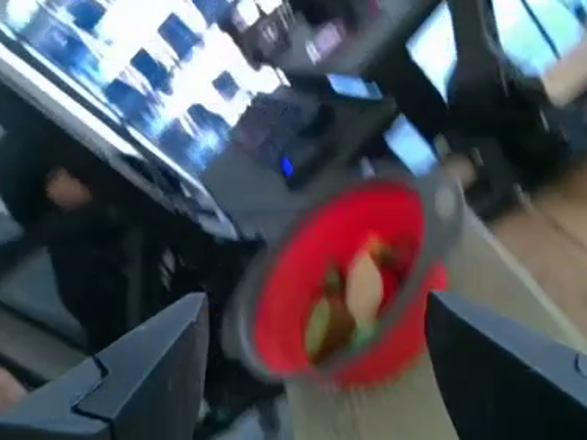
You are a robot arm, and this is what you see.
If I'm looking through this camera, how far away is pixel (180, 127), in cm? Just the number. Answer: 351.4
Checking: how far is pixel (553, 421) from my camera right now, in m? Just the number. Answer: 0.066
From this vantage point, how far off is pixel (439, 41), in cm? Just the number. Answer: 87.0
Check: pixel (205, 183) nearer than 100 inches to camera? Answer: yes
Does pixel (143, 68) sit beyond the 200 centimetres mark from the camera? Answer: yes
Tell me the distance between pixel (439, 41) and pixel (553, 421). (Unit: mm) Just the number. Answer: 895
